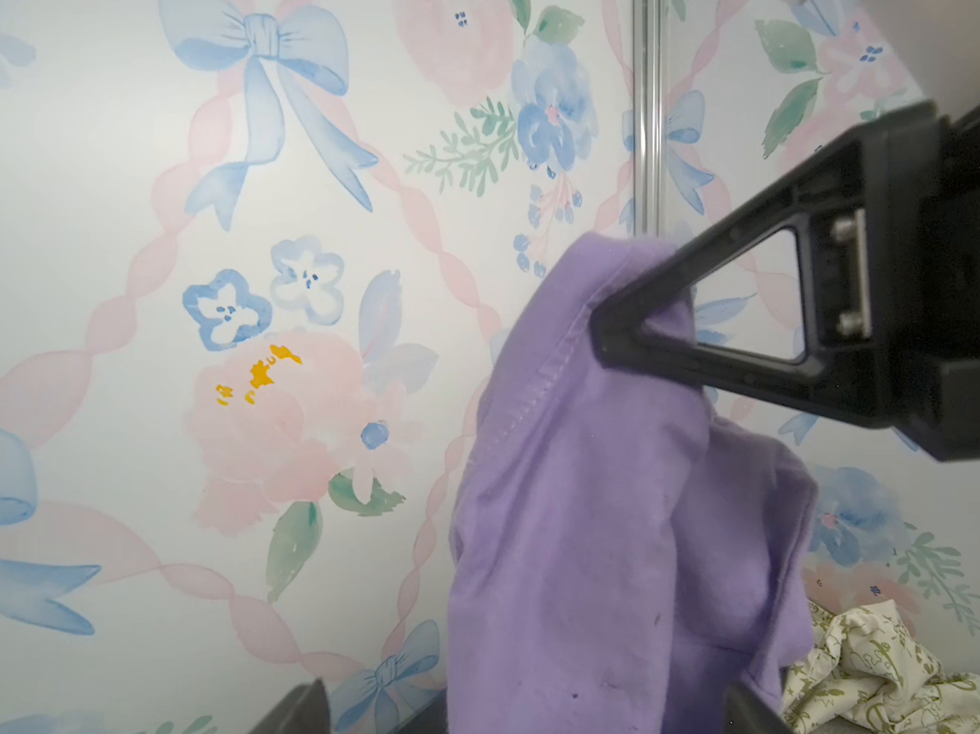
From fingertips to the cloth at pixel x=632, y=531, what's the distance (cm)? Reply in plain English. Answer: Looks like 6.5 cm.
